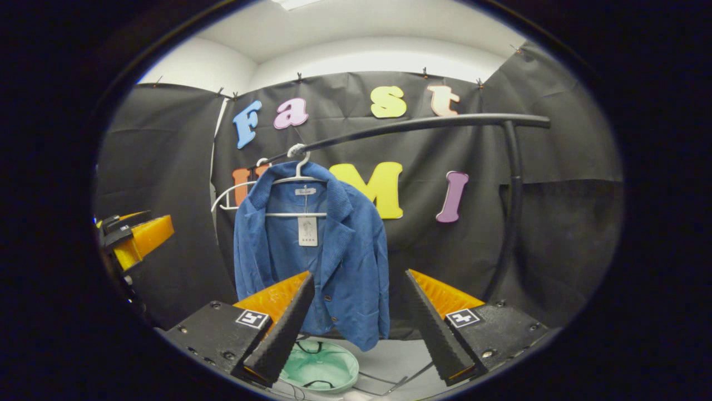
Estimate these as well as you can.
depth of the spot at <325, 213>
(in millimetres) 447 millimetres
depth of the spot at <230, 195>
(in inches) 37.6 inches
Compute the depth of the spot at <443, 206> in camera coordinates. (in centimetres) 82.8 centimetres
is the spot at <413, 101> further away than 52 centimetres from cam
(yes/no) yes
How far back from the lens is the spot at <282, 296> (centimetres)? 10.3 centimetres
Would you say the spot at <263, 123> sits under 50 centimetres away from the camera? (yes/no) no
